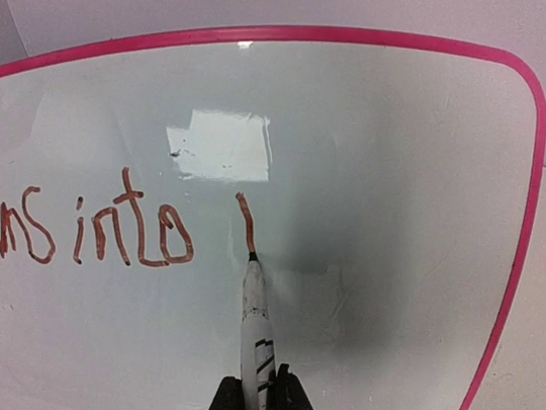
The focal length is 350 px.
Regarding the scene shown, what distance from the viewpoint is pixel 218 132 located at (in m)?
0.135

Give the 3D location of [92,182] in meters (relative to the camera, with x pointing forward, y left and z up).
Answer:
(0.143, 0.081, 0.011)

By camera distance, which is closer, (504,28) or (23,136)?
(23,136)

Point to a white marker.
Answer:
(256, 317)

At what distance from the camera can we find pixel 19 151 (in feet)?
0.462

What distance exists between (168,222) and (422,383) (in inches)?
6.00

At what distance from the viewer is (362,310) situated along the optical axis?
150mm

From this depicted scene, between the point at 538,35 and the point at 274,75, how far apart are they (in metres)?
0.452

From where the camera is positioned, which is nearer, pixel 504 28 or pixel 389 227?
pixel 389 227

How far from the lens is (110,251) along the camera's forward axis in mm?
151

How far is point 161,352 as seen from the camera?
162mm

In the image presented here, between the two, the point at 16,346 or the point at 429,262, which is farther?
the point at 16,346

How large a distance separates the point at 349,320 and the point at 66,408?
198 mm

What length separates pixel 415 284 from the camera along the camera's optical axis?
0.146 m

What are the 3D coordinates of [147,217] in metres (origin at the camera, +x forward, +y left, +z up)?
(0.146, 0.055, -0.005)

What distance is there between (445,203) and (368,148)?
4.2 cm

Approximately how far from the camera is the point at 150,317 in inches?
6.21

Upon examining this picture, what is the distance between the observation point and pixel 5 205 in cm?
14.8
